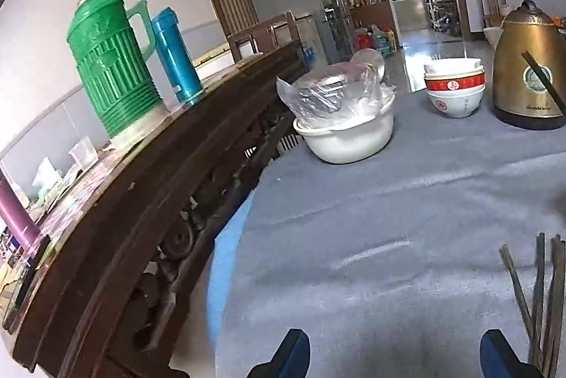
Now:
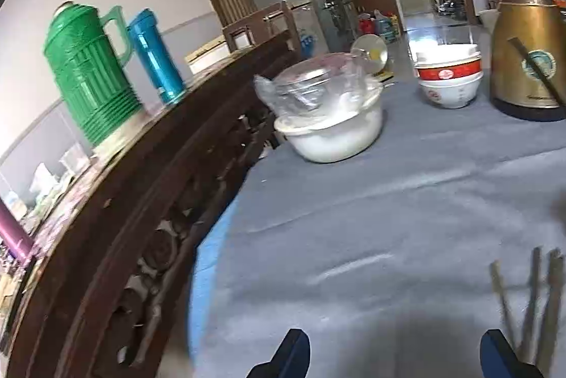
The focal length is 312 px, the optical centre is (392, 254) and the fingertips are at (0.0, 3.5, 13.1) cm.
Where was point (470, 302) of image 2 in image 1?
[484, 280]
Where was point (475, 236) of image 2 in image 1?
[485, 225]
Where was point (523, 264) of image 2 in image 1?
[529, 247]
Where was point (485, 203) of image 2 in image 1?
[493, 198]
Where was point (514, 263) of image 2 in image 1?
[522, 247]
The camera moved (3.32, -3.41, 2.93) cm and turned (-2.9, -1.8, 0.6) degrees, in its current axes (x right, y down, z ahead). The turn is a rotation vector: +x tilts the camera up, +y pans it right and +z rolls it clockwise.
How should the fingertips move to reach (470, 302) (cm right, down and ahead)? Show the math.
In image 1: (484, 280)
Lens distortion: small
Corrected for the turn = (484, 280) rotated by (2.9, 1.8, -0.6) degrees = (495, 263)
Shift in y = 263 - 302 = -39 px
Pixels from centre = 263 - 254 = 9 px
Depth = (focal length * move down - pixels from centre * move ahead) / shift = (312 * (-3.41) - 9 * 2.93) / (-39) = (-1063.92 - 26.37) / (-39) = -1090.29 / (-39) = 28.0 cm
Right of the camera: about 7.2 cm
Down from the camera: about 4.4 cm
From the fingertips = (right, down, depth) - fingertips = (7.2, 4.4, 28.0) - (0.0, 3.5, 13.1) = (7.2, 0.9, 14.9) cm
Between the fingers? no
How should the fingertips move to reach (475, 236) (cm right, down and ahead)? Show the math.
In image 1: (485, 225)
Lens distortion: small
Corrected for the turn = (485, 225) rotated by (2.9, 1.8, -0.6) degrees = (496, 208)
Shift in y = 208 - 236 = -28 px
Pixels from centre = 208 - 254 = -46 px
Depth = (focal length * move down - pixels from centre * move ahead) / shift = (312 * (-3.41) - (-46) * 2.93) / (-28) = (-1063.92 - (-134.78)) / (-28) = -929.14 / (-28) = 33.2 cm
Right of the camera: about 9.1 cm
Down from the camera: about -1.9 cm
From the fingertips = (right, down, depth) - fingertips = (9.1, -1.9, 33.2) - (0.0, 3.5, 13.1) = (9.1, -5.4, 20.1) cm
Between the fingers? no
